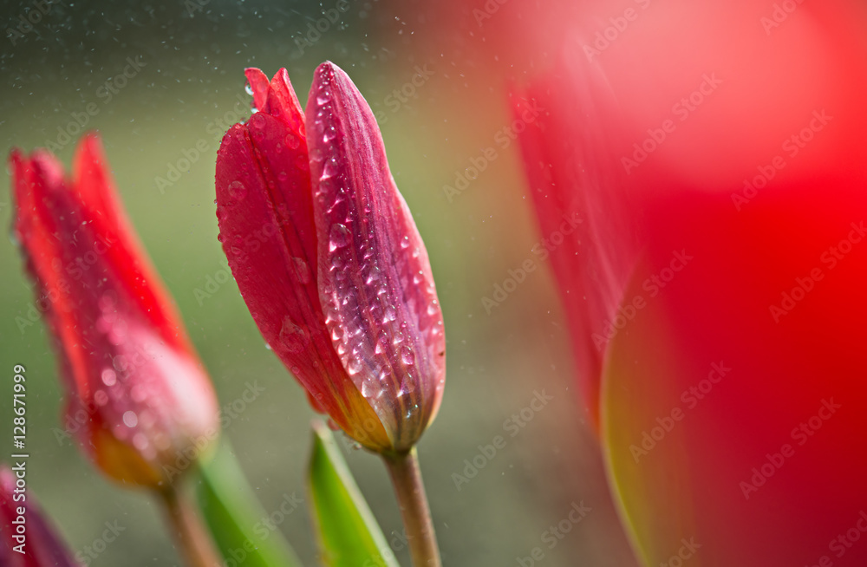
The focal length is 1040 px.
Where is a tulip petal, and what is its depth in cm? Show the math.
Pixel: (371, 263)
Endpoints: (327, 62), (410, 445)
Span in pixels = sqrt((410 - 327)**2 + (445 - 62)**2) = 392 px
Actual span ~ 4.8 cm
Distance from the camera = focal length * actual span / span in pixels = 1040 * 4.8 / 392 = 12.7 cm
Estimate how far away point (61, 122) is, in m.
0.183
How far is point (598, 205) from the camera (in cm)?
14.1
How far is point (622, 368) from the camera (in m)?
0.136
